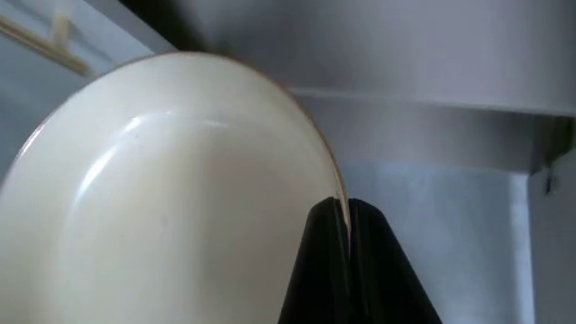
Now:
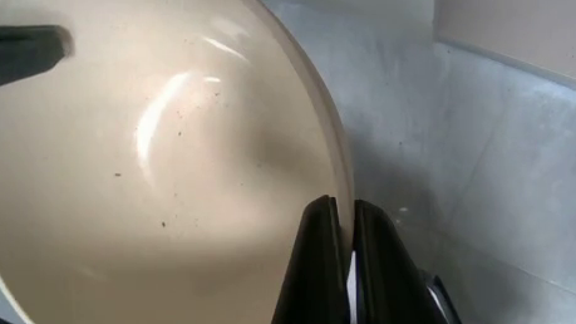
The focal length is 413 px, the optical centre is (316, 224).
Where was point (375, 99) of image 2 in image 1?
hidden
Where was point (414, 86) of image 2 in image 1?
hidden
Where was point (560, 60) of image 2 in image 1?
[386, 149]
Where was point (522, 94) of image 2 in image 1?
[383, 171]
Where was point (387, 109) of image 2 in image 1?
hidden
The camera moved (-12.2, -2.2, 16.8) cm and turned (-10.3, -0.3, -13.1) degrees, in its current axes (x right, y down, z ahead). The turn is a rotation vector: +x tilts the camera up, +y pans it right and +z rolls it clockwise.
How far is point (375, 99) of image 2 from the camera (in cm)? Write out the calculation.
Same point in image 1: hidden, so can't triangulate
Depth ≈ 65.4 cm
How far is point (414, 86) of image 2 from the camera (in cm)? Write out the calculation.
Same point in image 1: hidden, so can't triangulate
Depth ≈ 62.5 cm
